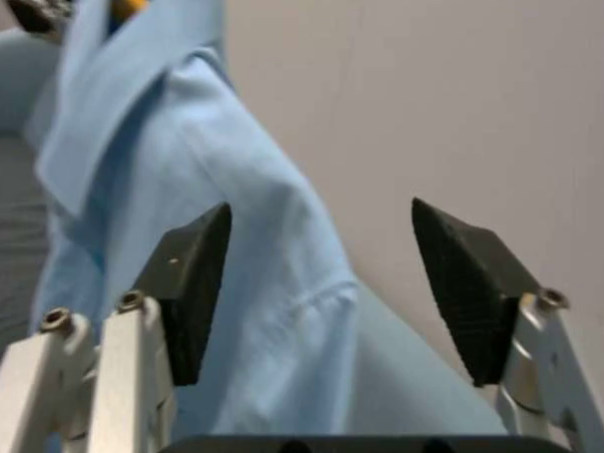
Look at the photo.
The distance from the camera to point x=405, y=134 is 603 millimetres.
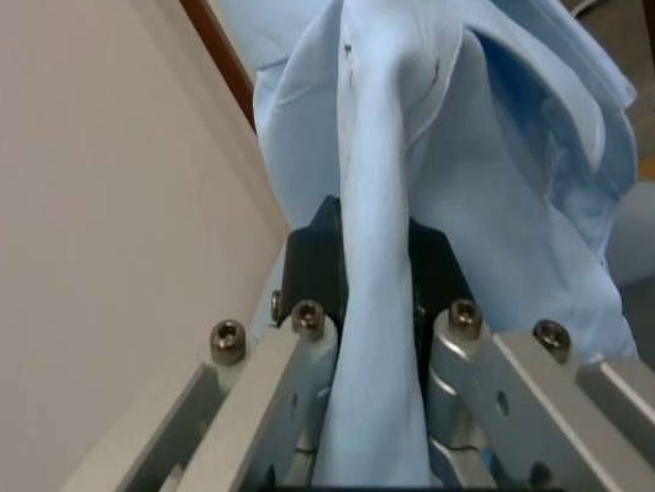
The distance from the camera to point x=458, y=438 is 98 millimetres.
